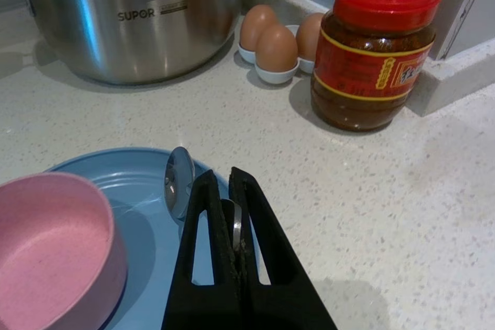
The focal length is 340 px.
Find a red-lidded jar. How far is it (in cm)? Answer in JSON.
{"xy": [371, 63], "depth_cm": 26.3}
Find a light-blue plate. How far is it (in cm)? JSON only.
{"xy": [143, 179], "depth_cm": 29.0}
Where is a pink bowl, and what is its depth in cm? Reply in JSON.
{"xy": [17, 257], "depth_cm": 24.7}
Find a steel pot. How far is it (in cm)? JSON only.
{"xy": [132, 37], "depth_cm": 33.6}
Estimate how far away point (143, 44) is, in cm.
34.3
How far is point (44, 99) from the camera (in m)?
0.404
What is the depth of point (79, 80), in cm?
42.2
